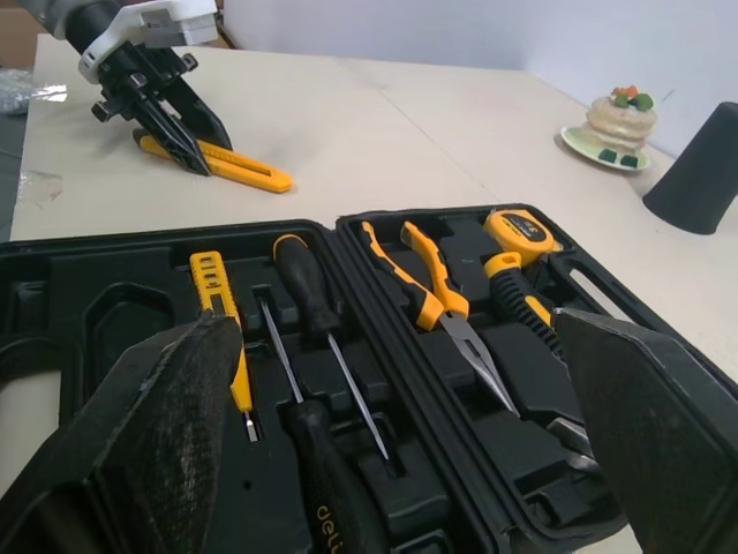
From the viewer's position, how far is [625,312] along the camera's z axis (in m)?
0.308

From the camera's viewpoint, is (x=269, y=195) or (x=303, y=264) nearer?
(x=303, y=264)

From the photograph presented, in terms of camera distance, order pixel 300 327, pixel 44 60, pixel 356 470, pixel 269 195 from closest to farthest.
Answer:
pixel 356 470, pixel 300 327, pixel 269 195, pixel 44 60

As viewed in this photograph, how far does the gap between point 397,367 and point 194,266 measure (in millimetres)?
131

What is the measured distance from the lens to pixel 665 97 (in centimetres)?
64.6

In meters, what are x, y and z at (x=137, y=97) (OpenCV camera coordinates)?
(-0.179, -0.139, 0.343)

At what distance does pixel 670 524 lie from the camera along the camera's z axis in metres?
0.063

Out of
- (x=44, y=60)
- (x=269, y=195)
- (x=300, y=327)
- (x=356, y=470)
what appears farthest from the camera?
(x=44, y=60)

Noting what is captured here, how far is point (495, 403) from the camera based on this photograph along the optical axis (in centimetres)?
23.4

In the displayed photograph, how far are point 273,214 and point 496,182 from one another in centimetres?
24.7

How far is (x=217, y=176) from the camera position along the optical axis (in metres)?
0.372

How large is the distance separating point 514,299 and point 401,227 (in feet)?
0.310

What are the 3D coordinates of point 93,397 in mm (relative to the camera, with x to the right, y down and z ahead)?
(-38, 16, 61)

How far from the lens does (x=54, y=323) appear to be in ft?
0.685

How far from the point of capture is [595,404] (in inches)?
3.30

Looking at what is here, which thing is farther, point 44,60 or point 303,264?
point 44,60

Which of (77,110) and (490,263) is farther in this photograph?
(77,110)

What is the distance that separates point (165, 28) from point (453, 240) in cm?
24.8

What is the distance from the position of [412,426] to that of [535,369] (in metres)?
0.084

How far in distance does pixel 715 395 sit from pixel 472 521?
0.470 ft

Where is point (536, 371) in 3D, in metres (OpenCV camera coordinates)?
(0.092, 0.051, 0.248)

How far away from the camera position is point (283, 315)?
25.0 cm

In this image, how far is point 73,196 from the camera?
0.317m
